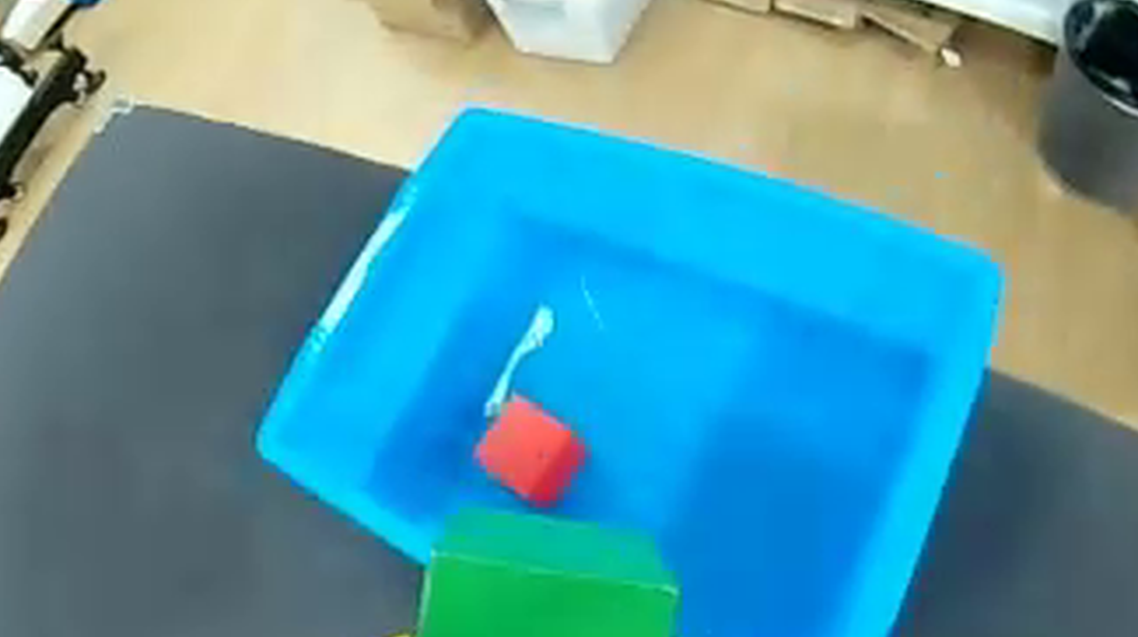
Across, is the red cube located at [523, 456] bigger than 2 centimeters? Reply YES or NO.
YES.
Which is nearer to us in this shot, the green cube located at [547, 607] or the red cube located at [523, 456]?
The green cube.
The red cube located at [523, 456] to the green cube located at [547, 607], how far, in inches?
7.1 inches.
